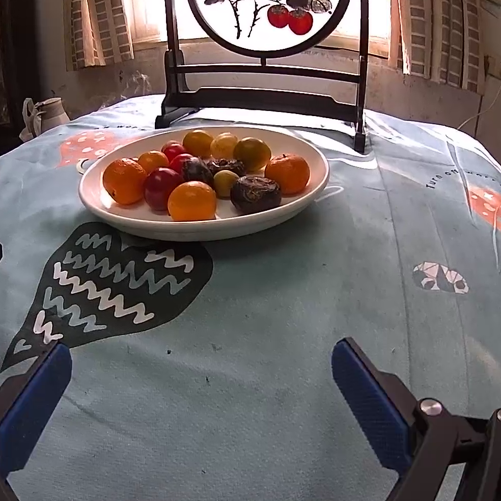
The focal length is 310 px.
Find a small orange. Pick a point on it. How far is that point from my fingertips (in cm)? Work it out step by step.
Where the fingertips would meet: at (206, 338), depth: about 12.9 cm
Small orange: at (124, 176), depth: about 28.1 cm
Ahead = object depth - fingertip depth = 28.1 - 12.9 = 15.2 cm
Right of the fingertips: about -7.6 cm
Down from the fingertips: about -10.7 cm
Distance = sqrt(ahead^2 + right^2 + down^2) = sqrt(15.2^2 + (-7.6)^2 + (-10.7)^2) = 20.1 cm
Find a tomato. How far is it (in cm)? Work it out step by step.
Position in the image: (163, 181)
Opposite edges: (150, 206), (170, 169)
Size in the image = sqrt((170 - 150)^2 + (206 - 169)^2) = 42 px
Real size: about 3.8 cm
Distance from the camera = focal length * real size / size in the image = 310 * 3.8 / 42 = 28.0 cm
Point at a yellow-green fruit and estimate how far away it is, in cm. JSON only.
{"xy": [223, 181], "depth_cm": 28.4}
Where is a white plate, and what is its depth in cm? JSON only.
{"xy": [155, 227], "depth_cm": 21.6}
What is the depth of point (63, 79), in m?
1.333
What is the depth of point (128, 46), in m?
1.043
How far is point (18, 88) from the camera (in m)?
1.233
